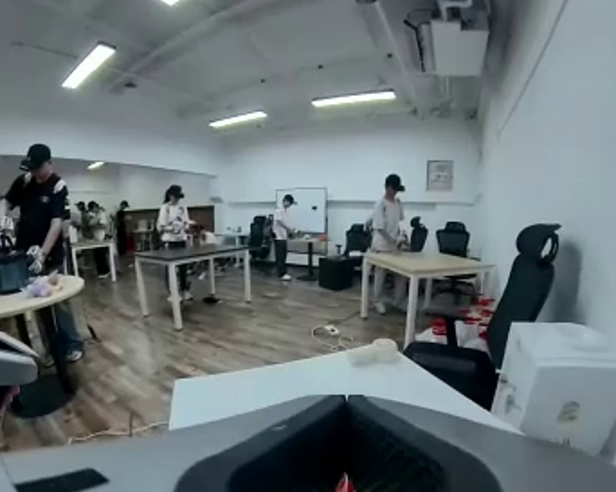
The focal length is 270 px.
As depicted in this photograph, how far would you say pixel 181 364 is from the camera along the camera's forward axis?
6.815 ft

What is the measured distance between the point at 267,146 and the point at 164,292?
3.880 metres

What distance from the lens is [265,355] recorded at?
224.5 centimetres

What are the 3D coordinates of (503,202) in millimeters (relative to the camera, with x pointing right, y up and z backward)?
(1858, 443, -2202)

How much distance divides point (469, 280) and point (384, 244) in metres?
2.045

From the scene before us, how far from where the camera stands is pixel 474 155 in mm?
4179

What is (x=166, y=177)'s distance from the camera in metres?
6.353

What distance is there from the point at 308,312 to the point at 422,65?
320.9 centimetres

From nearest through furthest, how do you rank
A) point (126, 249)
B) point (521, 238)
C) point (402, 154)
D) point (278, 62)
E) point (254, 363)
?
point (521, 238)
point (254, 363)
point (278, 62)
point (402, 154)
point (126, 249)

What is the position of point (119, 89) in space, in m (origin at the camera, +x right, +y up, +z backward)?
(-3.420, 2.788, -4.138)

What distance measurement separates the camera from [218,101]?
5084mm

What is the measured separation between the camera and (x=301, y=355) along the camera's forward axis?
224.1cm

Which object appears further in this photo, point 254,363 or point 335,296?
point 335,296

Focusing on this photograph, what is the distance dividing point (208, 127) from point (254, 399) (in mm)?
7041

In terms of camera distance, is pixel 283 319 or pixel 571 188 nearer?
pixel 571 188

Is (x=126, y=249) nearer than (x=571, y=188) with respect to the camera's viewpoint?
No

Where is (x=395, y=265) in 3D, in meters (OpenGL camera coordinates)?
(0.780, -0.175, -2.346)

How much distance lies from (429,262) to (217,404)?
7.851 ft

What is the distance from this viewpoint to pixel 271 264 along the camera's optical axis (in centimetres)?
611.1

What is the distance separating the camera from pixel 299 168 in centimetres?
583.5

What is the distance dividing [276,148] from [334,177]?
1605mm

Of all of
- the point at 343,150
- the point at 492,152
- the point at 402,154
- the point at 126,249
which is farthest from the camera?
the point at 126,249

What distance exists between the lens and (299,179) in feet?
19.211
